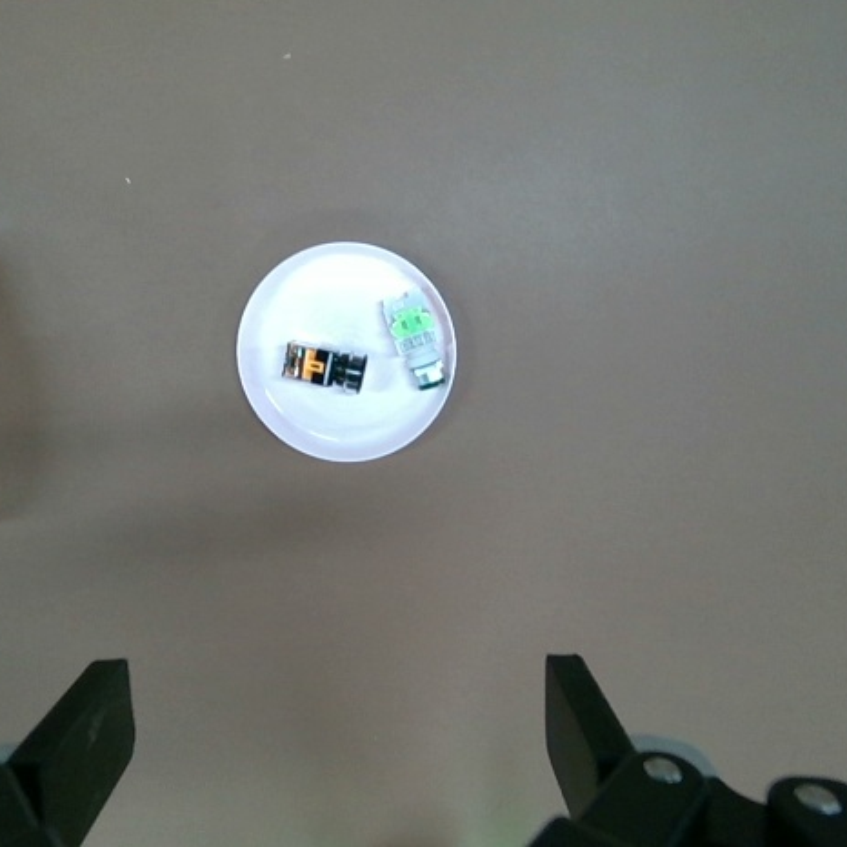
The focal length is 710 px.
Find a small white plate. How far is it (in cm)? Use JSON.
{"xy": [320, 297], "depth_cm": 59.4}
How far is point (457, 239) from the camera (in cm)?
59.1
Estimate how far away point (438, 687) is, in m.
0.66
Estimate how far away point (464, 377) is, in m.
0.61
